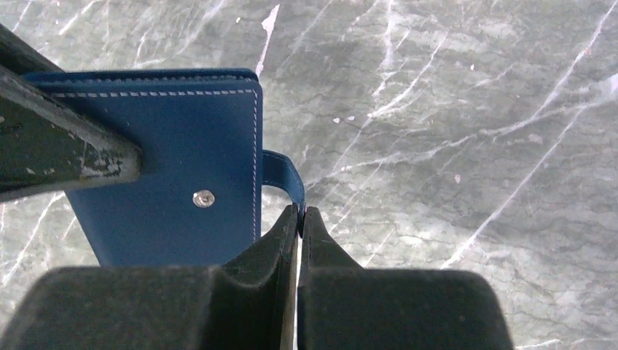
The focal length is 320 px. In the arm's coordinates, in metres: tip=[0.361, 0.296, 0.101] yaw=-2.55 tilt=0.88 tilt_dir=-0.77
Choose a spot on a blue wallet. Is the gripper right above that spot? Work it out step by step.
Blue wallet: at (176, 218)
Where the gripper would land: (335, 197)
Offset right in the image ≈ -0.051 m
Offset up in the image ≈ -0.001 m
Image right, in the arm's axes = (cos(yaw), sin(yaw)) = (cos(-2.55), sin(-2.55)) = (-0.830, -0.558)
Image up, in the arm's axes = (-sin(yaw), cos(yaw)) = (0.558, -0.830)
Move = offset right * image right + offset up * image up = -0.051 * (-0.830, -0.558) + (-0.001) * (0.558, -0.830) = (0.042, 0.029) m
Goal = tip + move = (0.361, 0.296) + (0.042, 0.029) = (0.403, 0.325) m
Distance to move = sqrt(0.042^2 + 0.029^2) = 0.051 m
Lined up (within 0.02 m)? 0.051 >= 0.02, so no
